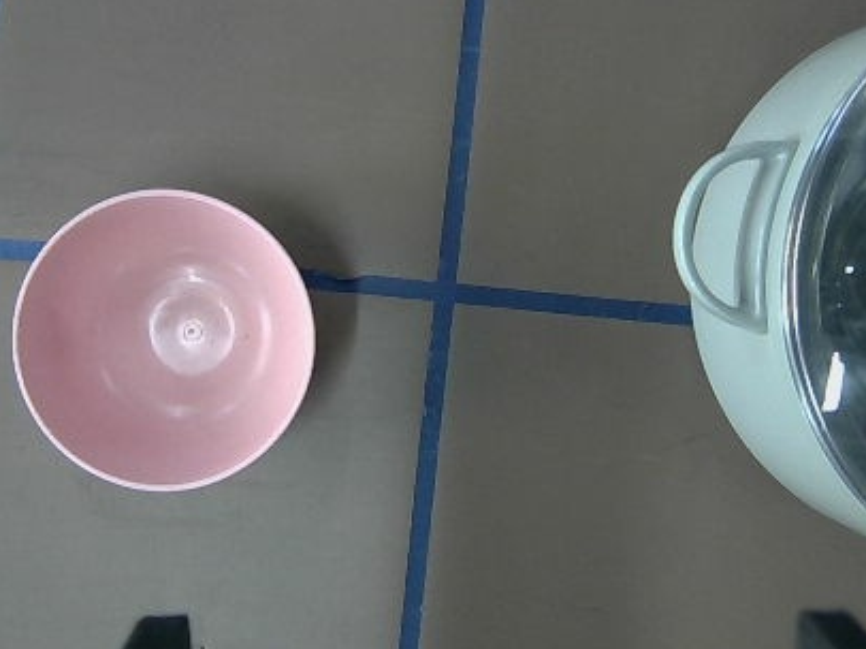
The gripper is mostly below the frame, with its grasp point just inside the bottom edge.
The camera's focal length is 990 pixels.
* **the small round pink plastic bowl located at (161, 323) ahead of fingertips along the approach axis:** 33.1 centimetres
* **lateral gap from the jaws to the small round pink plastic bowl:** Left by 13.7 centimetres
